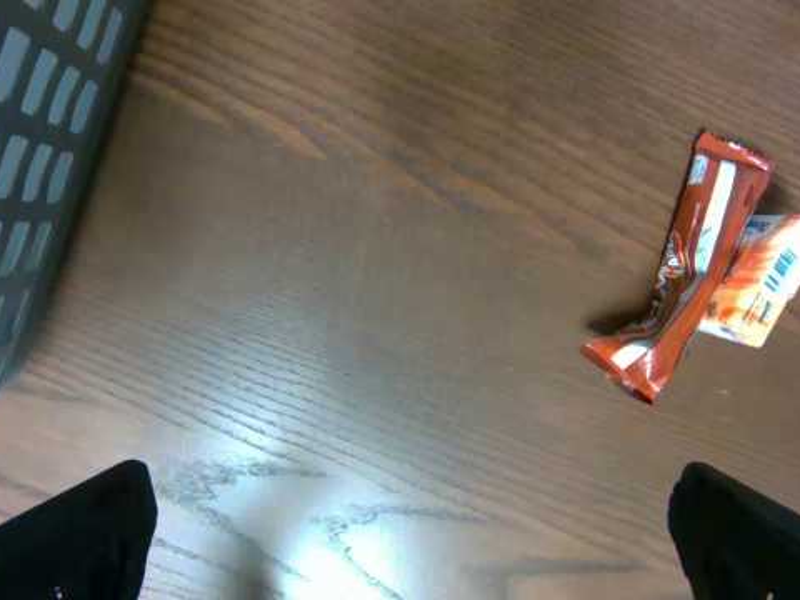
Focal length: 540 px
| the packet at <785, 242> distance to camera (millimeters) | 296 |
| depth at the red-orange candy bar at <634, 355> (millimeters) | 313 |
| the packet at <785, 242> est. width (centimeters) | 4 |
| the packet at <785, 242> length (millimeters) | 76 |
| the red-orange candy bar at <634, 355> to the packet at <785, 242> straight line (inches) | 4 |
